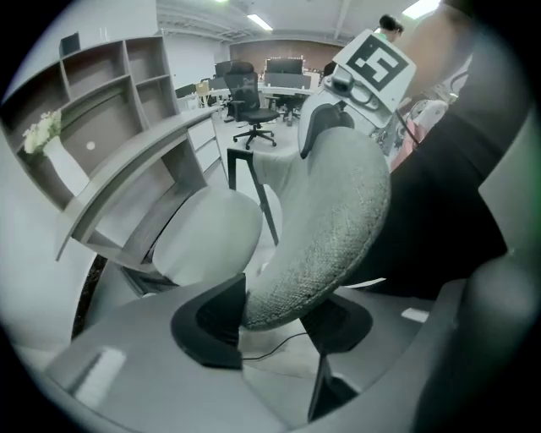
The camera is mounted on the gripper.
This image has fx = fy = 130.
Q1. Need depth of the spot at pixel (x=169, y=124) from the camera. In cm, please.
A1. 45.4 cm

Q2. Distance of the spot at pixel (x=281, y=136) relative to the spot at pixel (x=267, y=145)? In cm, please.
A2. 44.3 cm

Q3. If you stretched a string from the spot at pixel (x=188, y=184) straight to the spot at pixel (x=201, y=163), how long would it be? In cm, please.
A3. 25.9 cm

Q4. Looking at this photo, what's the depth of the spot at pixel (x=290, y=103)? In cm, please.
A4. 215.8 cm

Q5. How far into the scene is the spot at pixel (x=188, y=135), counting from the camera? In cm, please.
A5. 51.2 cm

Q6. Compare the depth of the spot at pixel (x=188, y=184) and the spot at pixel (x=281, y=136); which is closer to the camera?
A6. the spot at pixel (x=188, y=184)

